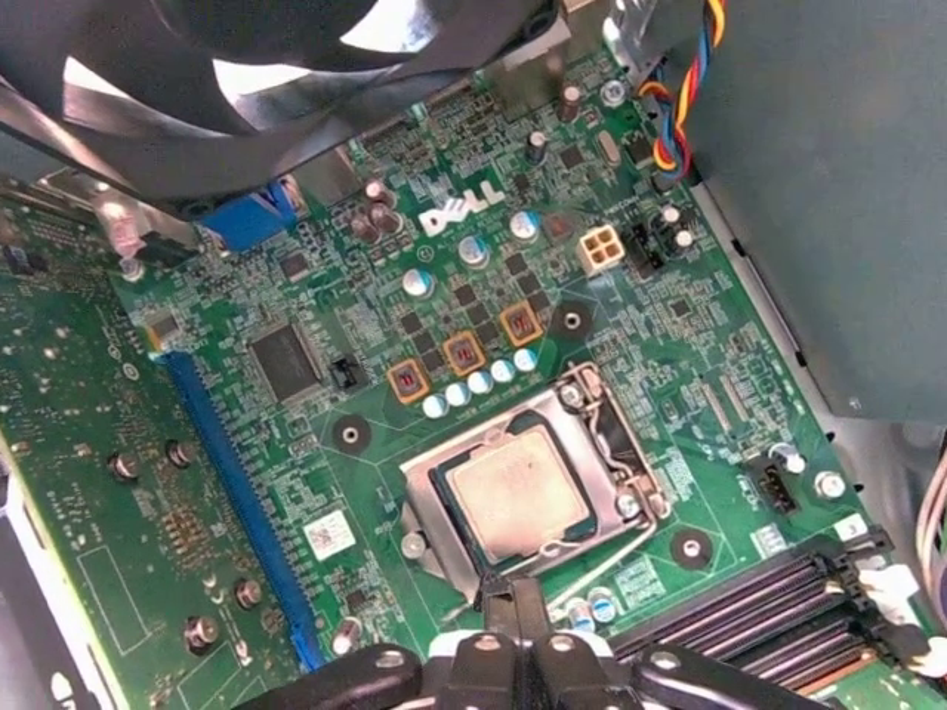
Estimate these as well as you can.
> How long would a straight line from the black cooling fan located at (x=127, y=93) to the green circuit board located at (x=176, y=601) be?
10.6 centimetres
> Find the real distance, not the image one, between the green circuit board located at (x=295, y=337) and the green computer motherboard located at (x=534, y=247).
7.9 centimetres
